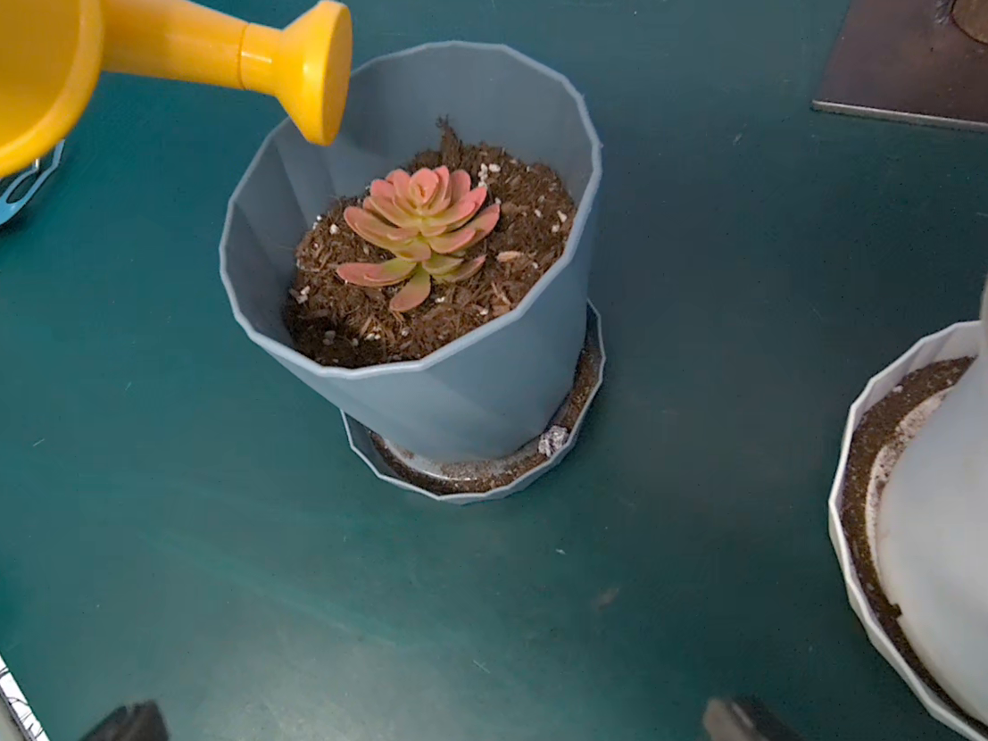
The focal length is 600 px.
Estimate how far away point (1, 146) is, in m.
0.161
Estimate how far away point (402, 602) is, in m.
0.282
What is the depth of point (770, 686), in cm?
23.0
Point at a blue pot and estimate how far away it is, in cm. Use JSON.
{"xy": [466, 402], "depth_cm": 21.1}
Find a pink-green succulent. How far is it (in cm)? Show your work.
Position in the image: (419, 220)
Edges: (338, 275), (488, 192)
Size in the image = √((488 − 338)² + (275 − 192)²) = 171 px
True size ≈ 6.8 cm
Depth = focal length × true size ÷ size in the image = 600 × 6.8 ÷ 171 = 23.9 cm
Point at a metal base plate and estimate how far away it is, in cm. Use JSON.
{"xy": [907, 70], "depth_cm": 32.1}
